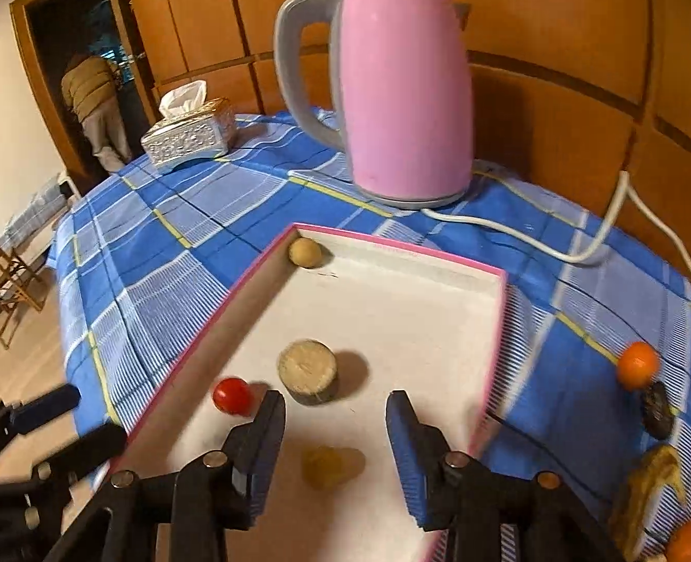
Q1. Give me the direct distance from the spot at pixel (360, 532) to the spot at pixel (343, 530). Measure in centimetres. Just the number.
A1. 1.0

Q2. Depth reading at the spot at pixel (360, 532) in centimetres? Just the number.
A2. 13.4

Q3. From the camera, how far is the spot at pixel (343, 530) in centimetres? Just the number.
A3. 13.6

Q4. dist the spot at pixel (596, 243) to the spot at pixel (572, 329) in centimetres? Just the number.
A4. 8.8

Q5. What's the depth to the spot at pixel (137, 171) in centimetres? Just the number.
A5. 61.8

